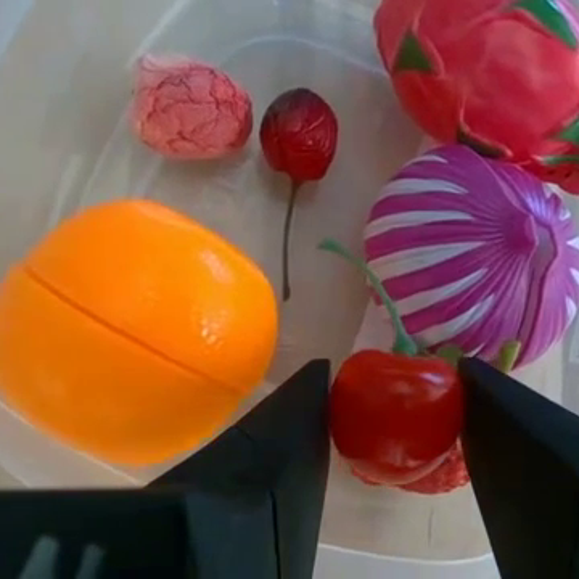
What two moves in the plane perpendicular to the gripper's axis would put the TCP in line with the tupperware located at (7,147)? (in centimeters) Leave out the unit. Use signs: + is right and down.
(-10.1, -4.3)
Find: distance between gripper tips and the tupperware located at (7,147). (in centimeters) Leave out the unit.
11.9
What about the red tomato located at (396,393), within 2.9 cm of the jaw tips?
Yep
